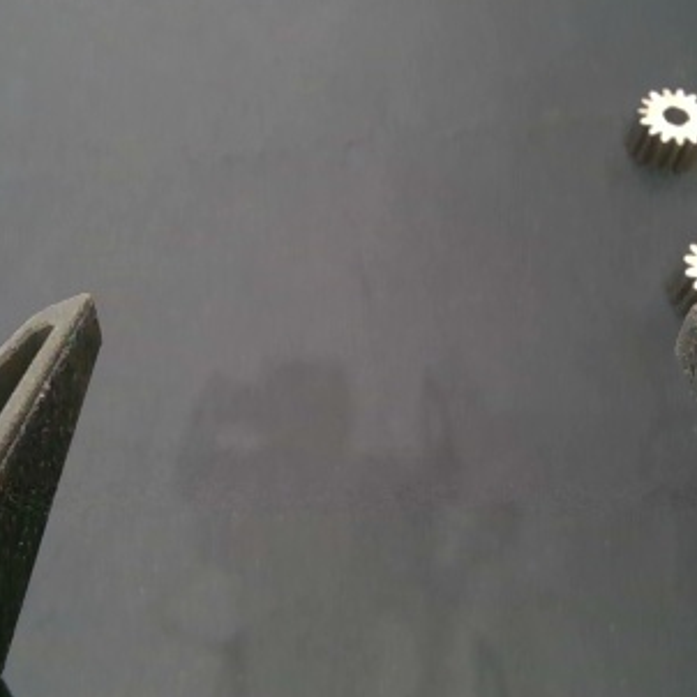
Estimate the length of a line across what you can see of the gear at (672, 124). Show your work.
Real size ≈ 4.4 cm
Edge pixels: (655, 166), (685, 94)
Size in the image = √((685 − 655)² + (166 − 94)²) = 78 px
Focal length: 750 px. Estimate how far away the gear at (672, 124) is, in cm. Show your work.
Distance = focal length × real size ÷ size in the image = 750 × 4.4 ÷ 78 = 42.3 cm
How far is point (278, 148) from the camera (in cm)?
45.1
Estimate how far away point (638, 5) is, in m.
0.499
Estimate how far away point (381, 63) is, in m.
0.480
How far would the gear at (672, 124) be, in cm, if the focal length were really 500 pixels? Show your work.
Distance = focal length × real size ÷ size in the image = 500 × 4.4 ÷ 78 = 28.2 cm
